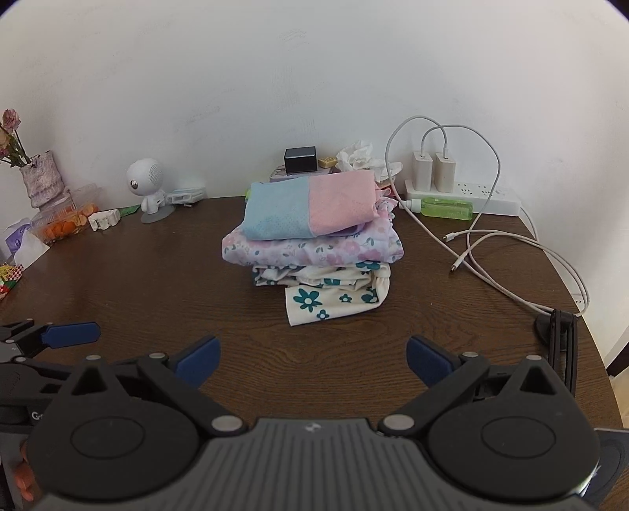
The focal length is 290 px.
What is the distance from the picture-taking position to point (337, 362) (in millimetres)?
264

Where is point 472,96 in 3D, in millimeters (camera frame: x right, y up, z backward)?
(275, 296, -393)

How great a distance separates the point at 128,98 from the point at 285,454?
2.435 feet

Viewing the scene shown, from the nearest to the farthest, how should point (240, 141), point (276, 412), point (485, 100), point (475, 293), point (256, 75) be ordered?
point (276, 412) < point (475, 293) < point (485, 100) < point (256, 75) < point (240, 141)

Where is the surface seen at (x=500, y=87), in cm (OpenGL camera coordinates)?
(32.6, 31.4, -36.5)

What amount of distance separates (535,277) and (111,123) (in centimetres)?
91.1

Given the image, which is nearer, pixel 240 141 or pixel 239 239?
pixel 239 239

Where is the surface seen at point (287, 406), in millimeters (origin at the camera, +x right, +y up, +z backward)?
(-23, -120, -230)

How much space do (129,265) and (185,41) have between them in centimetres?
44.5

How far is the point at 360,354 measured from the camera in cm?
26.8

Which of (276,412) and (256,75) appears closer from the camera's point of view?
(276,412)

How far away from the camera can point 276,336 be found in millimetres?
295

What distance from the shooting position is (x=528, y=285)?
1.009ft

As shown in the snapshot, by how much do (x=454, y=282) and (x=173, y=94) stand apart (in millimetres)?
616

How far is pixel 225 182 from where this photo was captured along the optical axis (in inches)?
23.46

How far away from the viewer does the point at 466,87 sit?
1.266 ft

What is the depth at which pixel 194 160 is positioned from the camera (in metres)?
0.575

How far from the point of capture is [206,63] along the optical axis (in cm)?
43.7

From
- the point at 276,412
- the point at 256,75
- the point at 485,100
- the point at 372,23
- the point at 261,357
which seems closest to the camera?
the point at 276,412

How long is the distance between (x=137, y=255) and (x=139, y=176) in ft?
0.571

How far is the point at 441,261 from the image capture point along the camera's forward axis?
1.198ft

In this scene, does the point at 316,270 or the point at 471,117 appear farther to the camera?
the point at 471,117

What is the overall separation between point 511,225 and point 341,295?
13.44 inches
